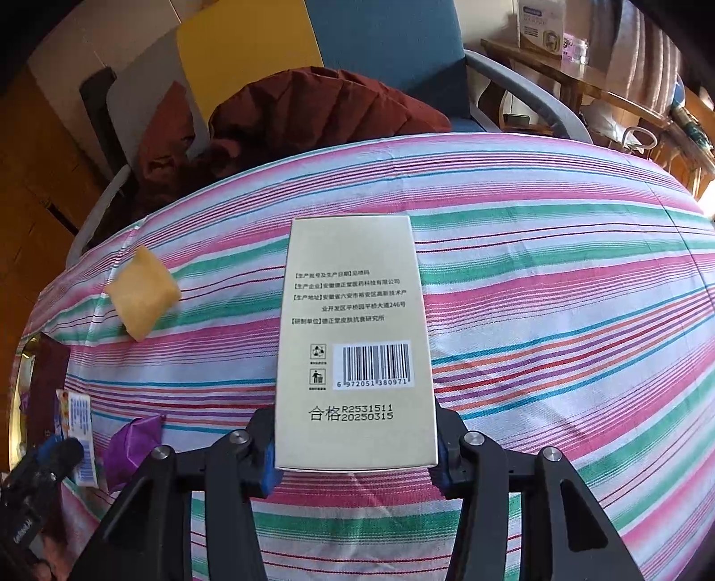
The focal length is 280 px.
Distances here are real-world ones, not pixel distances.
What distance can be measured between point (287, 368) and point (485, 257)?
13.2 centimetres

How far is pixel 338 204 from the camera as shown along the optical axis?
198mm

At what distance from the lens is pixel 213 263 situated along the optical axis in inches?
7.75

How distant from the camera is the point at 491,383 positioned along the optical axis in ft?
0.399

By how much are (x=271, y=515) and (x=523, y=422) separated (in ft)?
0.449

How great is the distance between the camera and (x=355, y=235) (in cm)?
11.0

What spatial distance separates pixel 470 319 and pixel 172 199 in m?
0.625

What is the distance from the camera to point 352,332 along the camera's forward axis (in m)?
0.095

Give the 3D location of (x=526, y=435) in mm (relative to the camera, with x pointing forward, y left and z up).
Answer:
(106, -84, -61)

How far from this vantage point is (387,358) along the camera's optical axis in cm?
9.0

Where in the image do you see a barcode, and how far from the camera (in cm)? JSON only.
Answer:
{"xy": [374, 364], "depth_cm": 9.0}

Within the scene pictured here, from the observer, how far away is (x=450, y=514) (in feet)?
0.317

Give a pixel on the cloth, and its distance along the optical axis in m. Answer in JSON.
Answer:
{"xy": [559, 313], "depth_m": 0.128}

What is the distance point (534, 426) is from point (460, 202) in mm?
153

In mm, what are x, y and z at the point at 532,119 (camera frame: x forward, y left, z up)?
(827, -806, 876)

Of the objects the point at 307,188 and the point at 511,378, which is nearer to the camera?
the point at 511,378

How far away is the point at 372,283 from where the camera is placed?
10.2 centimetres

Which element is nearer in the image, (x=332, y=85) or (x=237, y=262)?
(x=237, y=262)

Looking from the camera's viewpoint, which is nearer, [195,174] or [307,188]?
[307,188]
